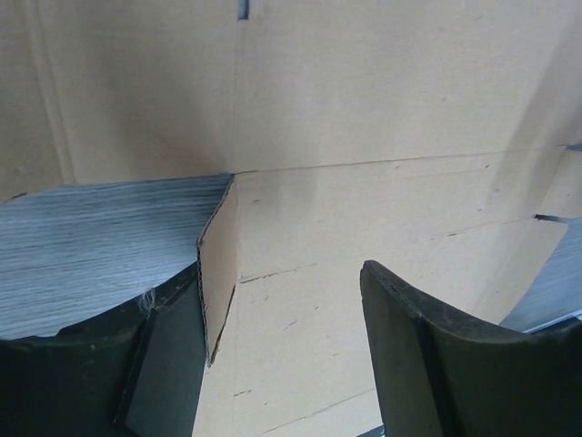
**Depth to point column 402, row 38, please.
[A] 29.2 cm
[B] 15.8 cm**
[B] 15.8 cm

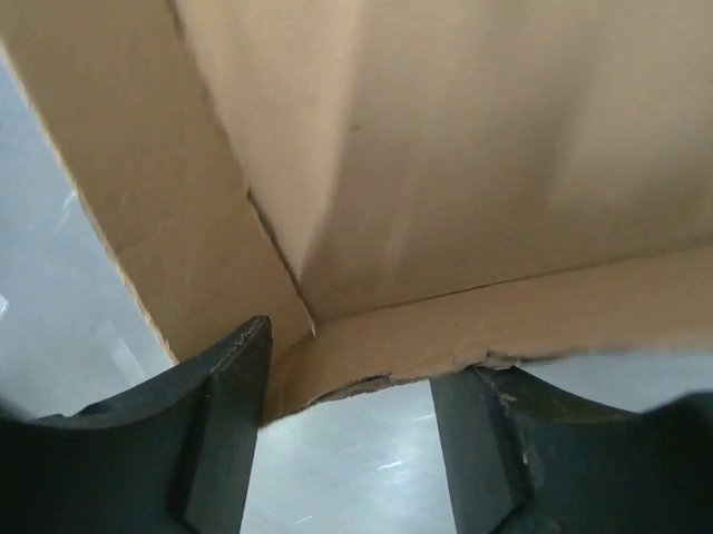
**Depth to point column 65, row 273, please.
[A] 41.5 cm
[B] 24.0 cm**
[B] 24.0 cm

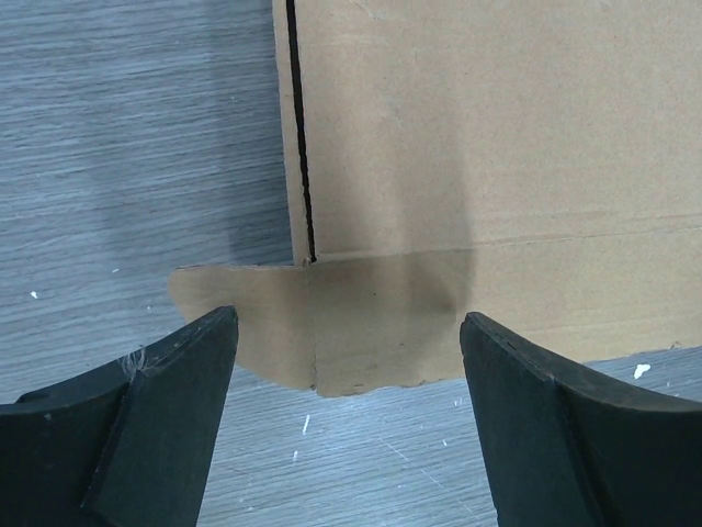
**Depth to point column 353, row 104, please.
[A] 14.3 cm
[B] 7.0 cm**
[A] 14.3 cm

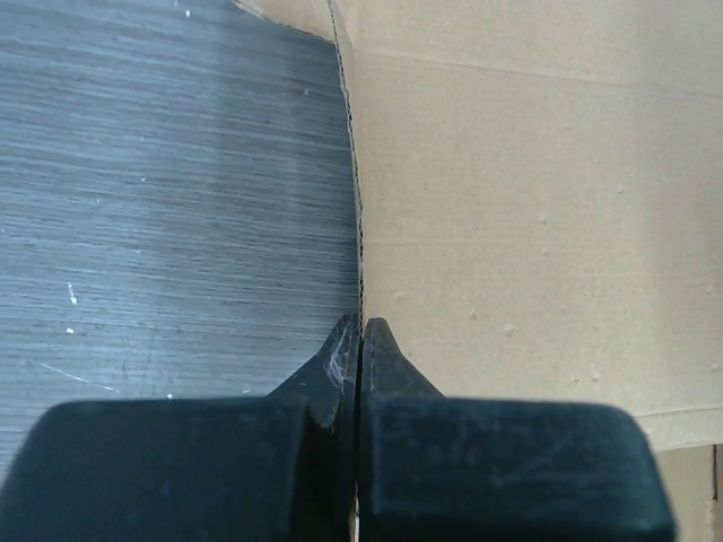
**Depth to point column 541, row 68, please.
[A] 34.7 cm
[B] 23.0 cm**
[B] 23.0 cm

